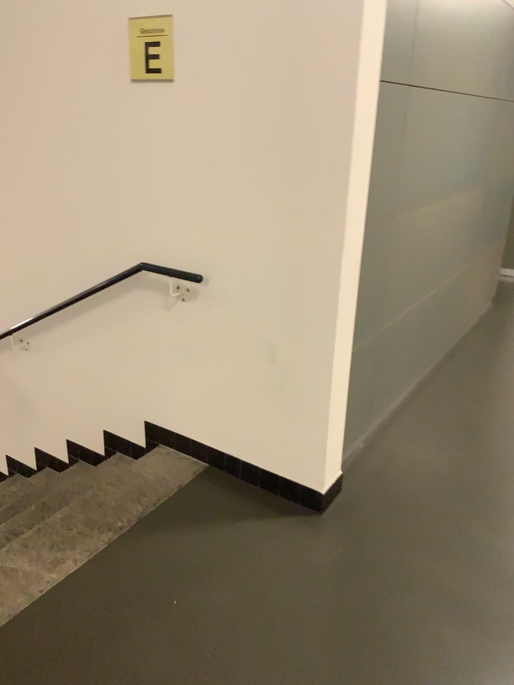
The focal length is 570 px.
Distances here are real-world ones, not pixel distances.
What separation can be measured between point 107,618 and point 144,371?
3.68 ft

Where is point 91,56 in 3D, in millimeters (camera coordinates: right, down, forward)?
(-654, -1106, 2258)

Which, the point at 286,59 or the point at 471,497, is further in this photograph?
the point at 471,497

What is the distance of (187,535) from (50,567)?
1.59ft

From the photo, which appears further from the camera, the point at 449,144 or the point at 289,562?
the point at 449,144

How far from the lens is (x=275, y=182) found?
1967 millimetres

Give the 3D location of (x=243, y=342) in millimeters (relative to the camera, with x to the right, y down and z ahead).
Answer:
(-49, 30, 2254)

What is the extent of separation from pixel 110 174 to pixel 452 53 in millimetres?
1737

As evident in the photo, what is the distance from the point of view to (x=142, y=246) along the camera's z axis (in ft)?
7.92

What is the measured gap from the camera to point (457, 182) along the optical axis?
121 inches

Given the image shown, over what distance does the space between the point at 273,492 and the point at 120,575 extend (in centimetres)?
71

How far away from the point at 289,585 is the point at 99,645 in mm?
625

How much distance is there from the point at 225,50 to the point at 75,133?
84 centimetres

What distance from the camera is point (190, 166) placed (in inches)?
84.4

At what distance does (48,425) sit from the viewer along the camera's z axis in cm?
323

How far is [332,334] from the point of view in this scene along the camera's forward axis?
202 cm

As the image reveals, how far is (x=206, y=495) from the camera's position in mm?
2367

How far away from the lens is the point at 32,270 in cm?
289

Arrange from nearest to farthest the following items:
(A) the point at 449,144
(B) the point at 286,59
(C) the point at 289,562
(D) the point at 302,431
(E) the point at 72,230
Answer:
(B) the point at 286,59
(C) the point at 289,562
(D) the point at 302,431
(E) the point at 72,230
(A) the point at 449,144

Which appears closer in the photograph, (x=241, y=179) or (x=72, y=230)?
(x=241, y=179)

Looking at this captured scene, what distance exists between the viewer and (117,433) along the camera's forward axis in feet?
9.47

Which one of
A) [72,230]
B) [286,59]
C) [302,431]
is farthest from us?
[72,230]

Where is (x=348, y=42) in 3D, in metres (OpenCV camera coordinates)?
(0.28, -0.89, 1.73)
